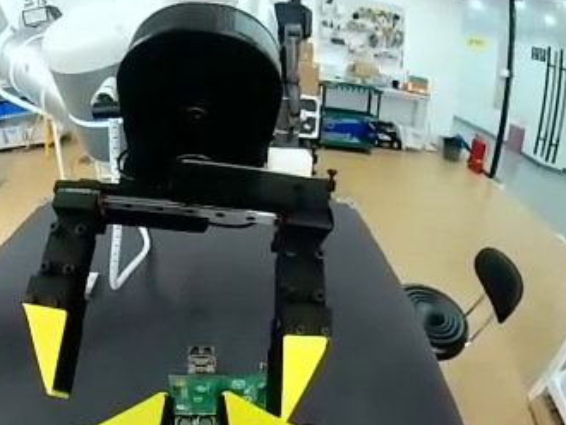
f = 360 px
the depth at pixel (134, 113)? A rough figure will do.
14 cm
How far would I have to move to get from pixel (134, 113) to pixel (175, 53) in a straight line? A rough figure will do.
3 cm
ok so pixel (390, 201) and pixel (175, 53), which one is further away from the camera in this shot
pixel (390, 201)
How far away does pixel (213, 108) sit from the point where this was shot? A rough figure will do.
14 cm
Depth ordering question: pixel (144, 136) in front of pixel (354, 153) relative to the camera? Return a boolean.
true
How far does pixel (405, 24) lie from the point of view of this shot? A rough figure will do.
369 cm
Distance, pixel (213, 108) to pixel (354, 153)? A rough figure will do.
376 cm
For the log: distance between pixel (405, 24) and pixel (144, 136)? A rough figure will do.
445 cm
